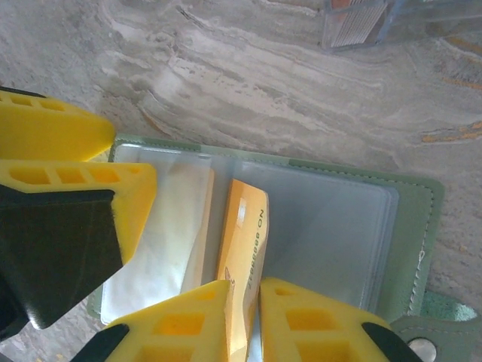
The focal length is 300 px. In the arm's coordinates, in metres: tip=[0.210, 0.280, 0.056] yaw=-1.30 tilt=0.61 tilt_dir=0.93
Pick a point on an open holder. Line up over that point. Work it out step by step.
Open holder: pixel (412, 226)
Spot straight below the gripper: (250, 288)
Error right in the image: about 0.052 m
Error up in the image: about 0.018 m
Image right, in the arm's axes = (cos(yaw), sin(yaw)) = (cos(-1.30), sin(-1.30)) = (0.267, -0.964)
Image up, in the arm's axes = (-sin(yaw), cos(yaw)) = (0.964, 0.267)
Move = error right * image right + error up * image up = 0.052 * (0.267, -0.964) + 0.018 * (0.964, 0.267) = (0.031, -0.045) m
New position = tip + move = (0.210, 0.280) + (0.031, -0.045) = (0.241, 0.235) m
Distance to move = sqrt(0.031^2 + (-0.045)^2) = 0.055 m
Lined up before the move (within 0.02 m)? 0.055 >= 0.02, so no
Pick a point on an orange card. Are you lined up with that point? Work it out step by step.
Orange card: pixel (243, 226)
Spot straight below the gripper: (250, 288)
Error right in the image: about -0.008 m
Error up in the image: about 0.019 m
Image right, in the arm's axes = (cos(yaw), sin(yaw)) = (cos(-1.30), sin(-1.30)) = (0.267, -0.964)
Image up, in the arm's axes = (-sin(yaw), cos(yaw)) = (0.964, 0.267)
Move = error right * image right + error up * image up = -0.008 * (0.267, -0.964) + 0.019 * (0.964, 0.267) = (0.016, 0.013) m
New position = tip + move = (0.210, 0.280) + (0.016, 0.013) = (0.226, 0.293) m
Distance to move = sqrt(0.016^2 + 0.013^2) = 0.021 m
Lined up (within 0.02 m)? 0.021 >= 0.02, so no
